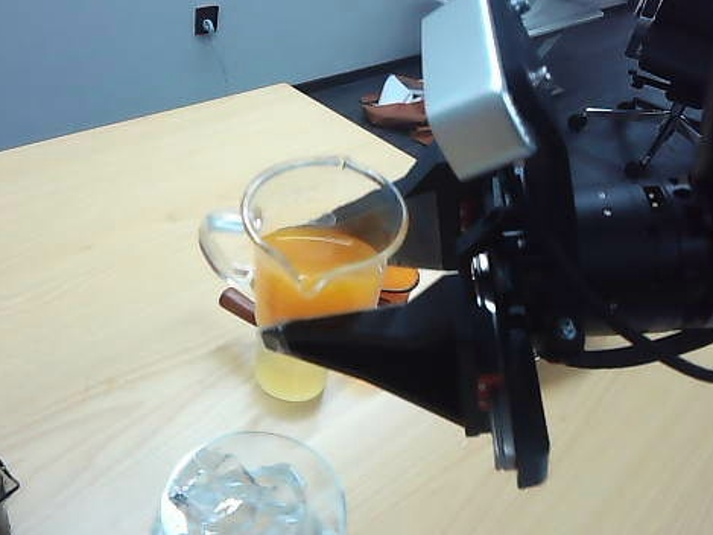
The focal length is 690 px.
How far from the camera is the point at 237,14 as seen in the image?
2.426 meters

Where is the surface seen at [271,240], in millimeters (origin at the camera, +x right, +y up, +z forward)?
(-31, 10, 254)

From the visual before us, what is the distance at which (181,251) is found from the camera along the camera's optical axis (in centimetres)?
66.6

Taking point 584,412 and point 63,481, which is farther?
point 584,412

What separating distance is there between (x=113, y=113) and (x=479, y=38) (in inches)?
87.53

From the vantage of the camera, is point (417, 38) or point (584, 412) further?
point (417, 38)

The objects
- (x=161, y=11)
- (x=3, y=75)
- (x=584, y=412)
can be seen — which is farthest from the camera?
(x=161, y=11)

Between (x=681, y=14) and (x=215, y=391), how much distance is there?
2.368 meters

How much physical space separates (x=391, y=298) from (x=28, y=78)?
174.7cm

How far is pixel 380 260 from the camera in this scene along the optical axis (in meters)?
0.240

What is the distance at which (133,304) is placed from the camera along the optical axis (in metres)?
0.595

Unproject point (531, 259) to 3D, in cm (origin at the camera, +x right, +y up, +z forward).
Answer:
(5.8, 0.3, 23.1)

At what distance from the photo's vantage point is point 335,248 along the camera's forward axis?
0.842 feet

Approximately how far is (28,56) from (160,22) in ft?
1.460

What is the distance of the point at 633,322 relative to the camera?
0.245 m

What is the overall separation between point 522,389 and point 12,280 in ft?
1.682

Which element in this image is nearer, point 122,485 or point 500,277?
point 500,277

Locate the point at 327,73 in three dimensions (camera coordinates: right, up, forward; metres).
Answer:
(-0.122, 0.817, 2.946)

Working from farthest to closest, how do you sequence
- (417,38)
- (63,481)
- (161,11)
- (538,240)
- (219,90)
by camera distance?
(417,38) > (219,90) > (161,11) > (63,481) > (538,240)

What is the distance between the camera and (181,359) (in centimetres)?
55.5

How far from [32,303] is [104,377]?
10.6cm

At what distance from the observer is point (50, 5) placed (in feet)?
6.191

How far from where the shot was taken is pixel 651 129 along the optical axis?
128.18 inches
